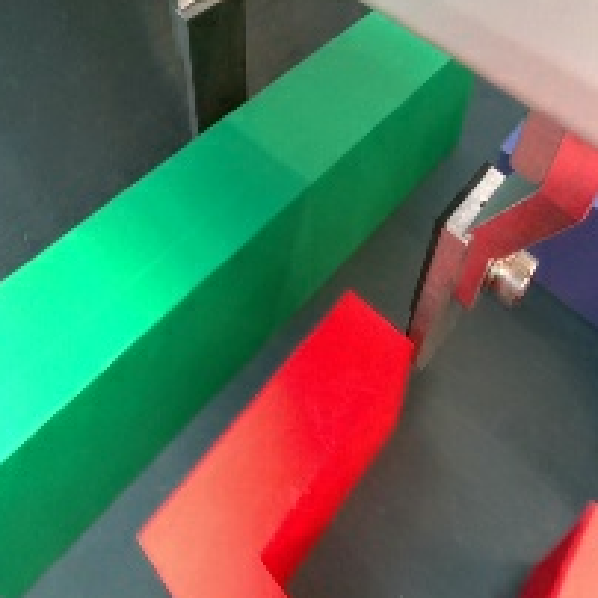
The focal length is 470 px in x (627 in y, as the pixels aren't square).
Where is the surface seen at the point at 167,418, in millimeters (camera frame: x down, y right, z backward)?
(25, -36, -126)

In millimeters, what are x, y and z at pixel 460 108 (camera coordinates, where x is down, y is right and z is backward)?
(-57, 64, -187)

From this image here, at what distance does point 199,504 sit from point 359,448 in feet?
0.134

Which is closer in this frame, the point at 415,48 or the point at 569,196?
the point at 569,196

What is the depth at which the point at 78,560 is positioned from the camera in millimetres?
116

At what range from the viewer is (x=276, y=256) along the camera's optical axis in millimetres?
133

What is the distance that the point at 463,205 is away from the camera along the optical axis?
114 millimetres

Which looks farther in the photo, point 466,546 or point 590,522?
point 466,546

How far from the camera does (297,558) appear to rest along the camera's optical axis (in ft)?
0.362

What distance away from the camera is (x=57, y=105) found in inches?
6.96

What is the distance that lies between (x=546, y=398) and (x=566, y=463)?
0.016m

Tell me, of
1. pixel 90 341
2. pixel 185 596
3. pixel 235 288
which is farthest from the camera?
pixel 235 288

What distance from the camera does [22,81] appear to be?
0.612 feet

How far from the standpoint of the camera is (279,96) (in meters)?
0.153

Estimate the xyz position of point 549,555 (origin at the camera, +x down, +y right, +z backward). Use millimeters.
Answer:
(43, 56, -104)

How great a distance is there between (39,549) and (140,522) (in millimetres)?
24

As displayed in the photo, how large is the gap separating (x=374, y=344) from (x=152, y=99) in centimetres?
12.0

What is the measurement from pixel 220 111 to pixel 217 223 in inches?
2.53

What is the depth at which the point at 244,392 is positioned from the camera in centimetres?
14.0

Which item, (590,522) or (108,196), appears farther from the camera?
(108,196)

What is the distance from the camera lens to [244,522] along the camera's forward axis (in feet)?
0.297

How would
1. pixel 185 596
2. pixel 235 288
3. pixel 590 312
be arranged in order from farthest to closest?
pixel 590 312 > pixel 235 288 > pixel 185 596

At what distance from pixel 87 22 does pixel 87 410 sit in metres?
0.166
